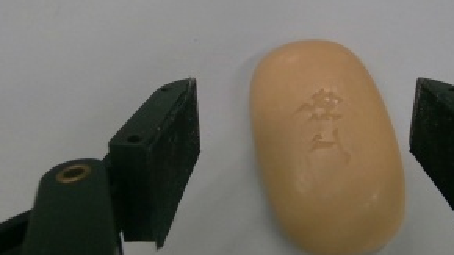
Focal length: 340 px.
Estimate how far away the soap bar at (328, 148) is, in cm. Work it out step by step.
Real size ≈ 5.6 cm
Endpoints: (258, 168), (391, 131)
Size in the image = √((391 − 258)² + (168 − 131)²) = 138 px
Distance from the camera = focal length × real size ÷ size in the image = 340 × 5.6 ÷ 138 = 13.8 cm
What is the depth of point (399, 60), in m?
0.175
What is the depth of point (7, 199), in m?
0.145
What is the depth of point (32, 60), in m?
0.174
